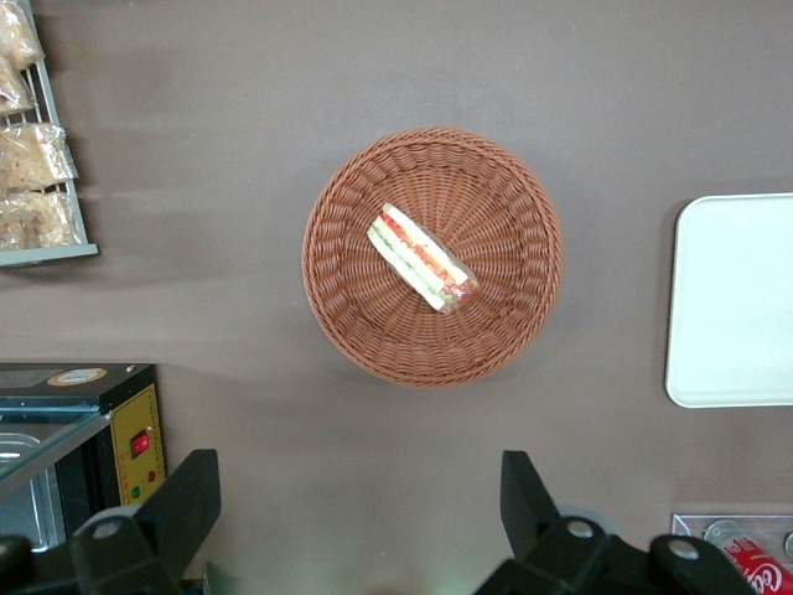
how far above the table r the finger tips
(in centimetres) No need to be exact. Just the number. 45
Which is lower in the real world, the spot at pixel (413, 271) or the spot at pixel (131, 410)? spot at pixel (131, 410)
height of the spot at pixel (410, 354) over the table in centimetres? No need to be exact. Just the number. 3
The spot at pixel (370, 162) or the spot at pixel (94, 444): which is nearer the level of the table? spot at pixel (370, 162)
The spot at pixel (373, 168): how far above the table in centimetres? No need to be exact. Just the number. 4
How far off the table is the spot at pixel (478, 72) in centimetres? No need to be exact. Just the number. 0
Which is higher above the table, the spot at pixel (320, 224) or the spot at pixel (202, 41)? spot at pixel (320, 224)
